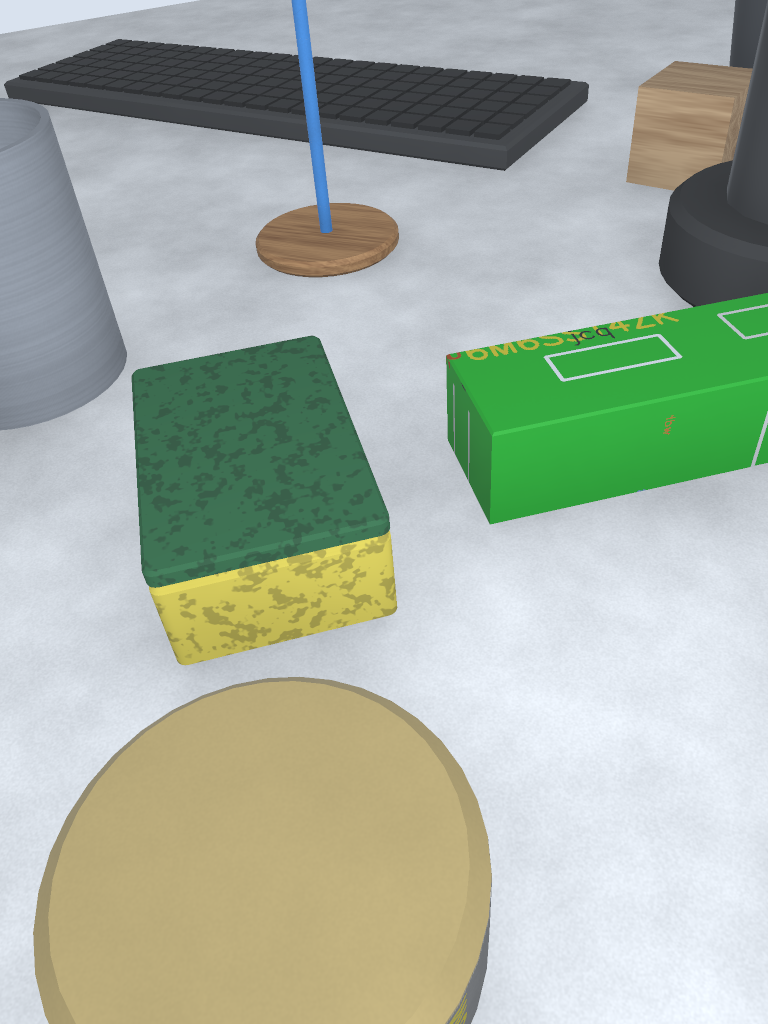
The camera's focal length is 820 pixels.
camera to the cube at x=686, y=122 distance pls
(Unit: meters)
about 0.416 m

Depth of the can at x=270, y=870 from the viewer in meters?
about 0.149 m

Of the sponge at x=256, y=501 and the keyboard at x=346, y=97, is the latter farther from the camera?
yes

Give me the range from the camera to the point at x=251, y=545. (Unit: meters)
about 0.206 m

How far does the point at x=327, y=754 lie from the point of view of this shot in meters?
about 0.165 m

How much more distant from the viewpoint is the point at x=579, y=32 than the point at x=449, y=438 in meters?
about 0.398 m

